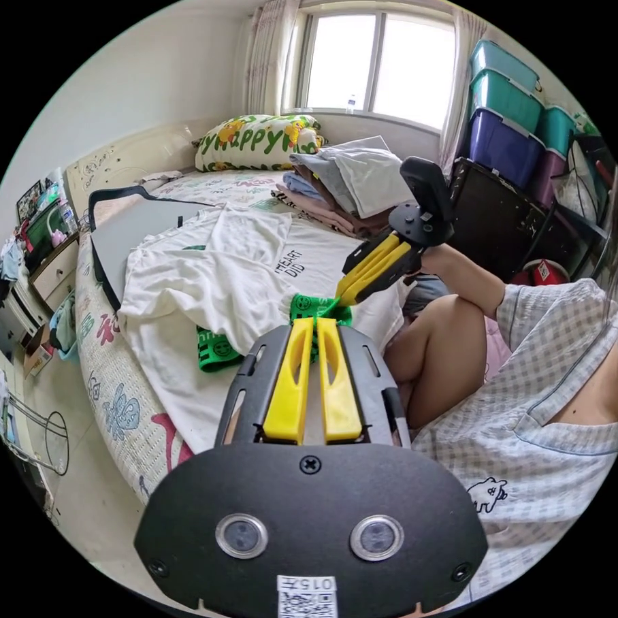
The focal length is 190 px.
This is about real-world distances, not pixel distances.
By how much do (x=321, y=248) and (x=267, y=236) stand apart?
12.0 cm

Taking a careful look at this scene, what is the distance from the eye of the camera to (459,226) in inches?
29.33

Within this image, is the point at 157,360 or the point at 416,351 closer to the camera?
the point at 157,360

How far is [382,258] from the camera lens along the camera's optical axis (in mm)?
186

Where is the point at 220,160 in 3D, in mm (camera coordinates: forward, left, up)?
(1112, 677, 1124)

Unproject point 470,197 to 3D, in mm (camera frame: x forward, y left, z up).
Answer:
(625, -763, 545)

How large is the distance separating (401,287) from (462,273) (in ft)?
0.471

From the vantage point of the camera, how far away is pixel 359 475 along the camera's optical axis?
0.131 feet

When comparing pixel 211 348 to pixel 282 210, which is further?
pixel 282 210

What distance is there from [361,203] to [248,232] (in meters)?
0.288

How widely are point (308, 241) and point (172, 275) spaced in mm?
281

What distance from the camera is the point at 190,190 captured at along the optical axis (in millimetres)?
824

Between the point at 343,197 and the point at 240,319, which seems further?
the point at 343,197

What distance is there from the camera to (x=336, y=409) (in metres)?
0.066

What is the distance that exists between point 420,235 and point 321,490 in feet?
0.719

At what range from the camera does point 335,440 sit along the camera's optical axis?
0.191 feet

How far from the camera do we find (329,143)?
1.147 metres

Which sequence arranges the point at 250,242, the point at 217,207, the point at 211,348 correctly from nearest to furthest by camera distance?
the point at 211,348, the point at 250,242, the point at 217,207

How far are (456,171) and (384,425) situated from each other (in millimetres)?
1294

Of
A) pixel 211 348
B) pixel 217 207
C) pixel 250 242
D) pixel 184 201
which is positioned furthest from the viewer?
pixel 184 201

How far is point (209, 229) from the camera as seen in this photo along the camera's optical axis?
0.427m

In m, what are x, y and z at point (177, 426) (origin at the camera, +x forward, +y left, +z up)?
(0.149, 0.138, -0.119)

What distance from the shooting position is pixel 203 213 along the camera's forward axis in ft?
1.626
